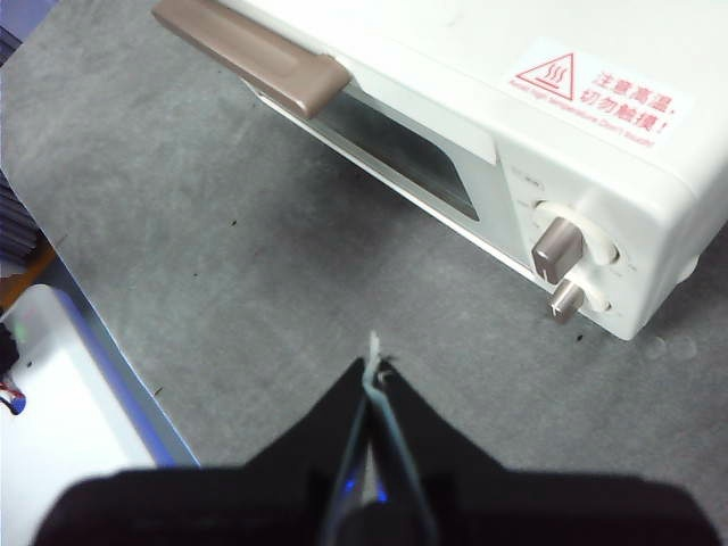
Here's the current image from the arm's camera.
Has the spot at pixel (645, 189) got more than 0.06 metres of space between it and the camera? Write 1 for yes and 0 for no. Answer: 1
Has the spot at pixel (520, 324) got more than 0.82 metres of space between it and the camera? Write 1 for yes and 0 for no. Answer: 0
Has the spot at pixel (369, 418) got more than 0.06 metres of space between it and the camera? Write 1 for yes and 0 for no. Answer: 1
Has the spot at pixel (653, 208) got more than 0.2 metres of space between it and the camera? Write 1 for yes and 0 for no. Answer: 0
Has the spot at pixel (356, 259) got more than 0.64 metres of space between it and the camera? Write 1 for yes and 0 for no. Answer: 0
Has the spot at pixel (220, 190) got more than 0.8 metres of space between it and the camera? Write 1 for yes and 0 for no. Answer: 0
